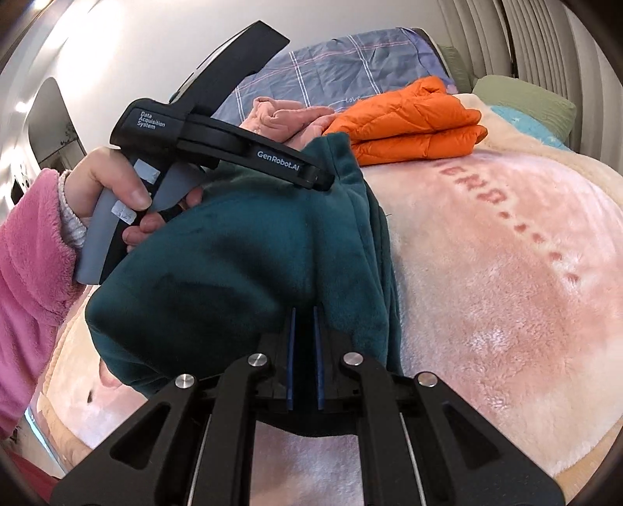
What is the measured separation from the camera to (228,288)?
0.371 ft

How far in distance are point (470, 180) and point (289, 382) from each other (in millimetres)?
286

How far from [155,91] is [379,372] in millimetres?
1726

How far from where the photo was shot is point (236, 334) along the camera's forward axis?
11.1 centimetres

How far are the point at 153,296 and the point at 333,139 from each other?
0.184 m

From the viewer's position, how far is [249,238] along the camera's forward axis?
0.123 m

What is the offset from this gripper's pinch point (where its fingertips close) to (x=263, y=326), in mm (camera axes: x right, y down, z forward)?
(-24, 0, -15)

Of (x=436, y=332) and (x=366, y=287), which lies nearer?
(x=366, y=287)

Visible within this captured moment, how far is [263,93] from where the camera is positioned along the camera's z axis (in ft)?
3.041

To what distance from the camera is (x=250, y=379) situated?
6.9 cm

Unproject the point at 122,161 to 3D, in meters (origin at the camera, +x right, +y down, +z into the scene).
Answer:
(-0.114, -0.057, 0.105)

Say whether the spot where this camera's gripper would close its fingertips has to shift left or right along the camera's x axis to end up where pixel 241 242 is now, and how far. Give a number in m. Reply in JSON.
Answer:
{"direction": "left", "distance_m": 0.036}

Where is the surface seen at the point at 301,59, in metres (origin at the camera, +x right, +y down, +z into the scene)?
(-0.036, -0.927, 0.858)

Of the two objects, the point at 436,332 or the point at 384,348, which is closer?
the point at 384,348

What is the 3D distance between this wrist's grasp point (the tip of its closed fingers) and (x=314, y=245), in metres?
0.041

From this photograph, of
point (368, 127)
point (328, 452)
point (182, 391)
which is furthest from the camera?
point (368, 127)

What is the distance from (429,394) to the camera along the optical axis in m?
0.059

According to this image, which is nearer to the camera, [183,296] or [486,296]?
[183,296]

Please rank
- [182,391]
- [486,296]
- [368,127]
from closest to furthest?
1. [182,391]
2. [486,296]
3. [368,127]

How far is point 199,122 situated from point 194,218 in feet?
0.180

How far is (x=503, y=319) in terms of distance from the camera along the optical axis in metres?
0.121

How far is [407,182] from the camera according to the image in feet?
0.911

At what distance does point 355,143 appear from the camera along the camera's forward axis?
1.122 ft

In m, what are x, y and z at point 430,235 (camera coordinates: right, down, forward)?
(0.115, -0.018, 0.204)

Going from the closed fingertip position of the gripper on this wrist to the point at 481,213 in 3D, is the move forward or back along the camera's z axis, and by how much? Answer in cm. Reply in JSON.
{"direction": "forward", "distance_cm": 5.9}

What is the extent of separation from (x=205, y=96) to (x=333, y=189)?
104mm

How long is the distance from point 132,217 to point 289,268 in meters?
0.107
